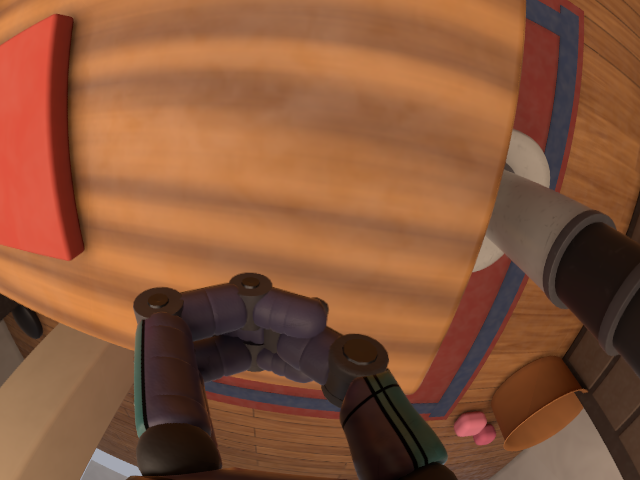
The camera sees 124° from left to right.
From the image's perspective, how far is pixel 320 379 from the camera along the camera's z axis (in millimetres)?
61

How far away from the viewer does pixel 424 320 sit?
0.194 m

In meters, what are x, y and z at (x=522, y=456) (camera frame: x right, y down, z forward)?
(1.816, 1.941, 1.698)

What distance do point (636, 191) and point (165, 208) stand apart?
1.756 metres

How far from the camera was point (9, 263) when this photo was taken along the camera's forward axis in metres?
0.198

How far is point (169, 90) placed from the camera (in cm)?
13.9

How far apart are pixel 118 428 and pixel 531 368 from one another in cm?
305.3

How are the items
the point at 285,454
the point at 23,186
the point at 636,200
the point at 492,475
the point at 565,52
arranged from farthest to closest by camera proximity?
the point at 492,475 → the point at 285,454 → the point at 636,200 → the point at 565,52 → the point at 23,186

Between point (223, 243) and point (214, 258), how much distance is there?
0.013 metres

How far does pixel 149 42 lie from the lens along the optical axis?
126 millimetres

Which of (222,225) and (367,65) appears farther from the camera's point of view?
(222,225)

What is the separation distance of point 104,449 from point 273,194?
3945 millimetres

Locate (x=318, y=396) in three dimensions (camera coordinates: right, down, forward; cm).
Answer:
(-0.7, 75.3, 128.7)

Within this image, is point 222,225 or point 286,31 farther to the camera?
point 222,225

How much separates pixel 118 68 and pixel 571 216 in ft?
1.631

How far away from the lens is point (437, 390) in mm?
1261

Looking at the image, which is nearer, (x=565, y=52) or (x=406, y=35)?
(x=406, y=35)

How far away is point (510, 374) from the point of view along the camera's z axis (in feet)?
4.120

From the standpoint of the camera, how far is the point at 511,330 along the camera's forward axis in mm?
1127

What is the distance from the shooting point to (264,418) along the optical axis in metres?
1.428

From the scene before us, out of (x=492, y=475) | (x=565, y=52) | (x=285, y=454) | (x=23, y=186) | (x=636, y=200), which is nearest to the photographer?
(x=23, y=186)

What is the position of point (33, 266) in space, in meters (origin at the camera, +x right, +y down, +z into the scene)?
(-0.286, 0.026, 0.196)

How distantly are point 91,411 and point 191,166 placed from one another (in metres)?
1.301
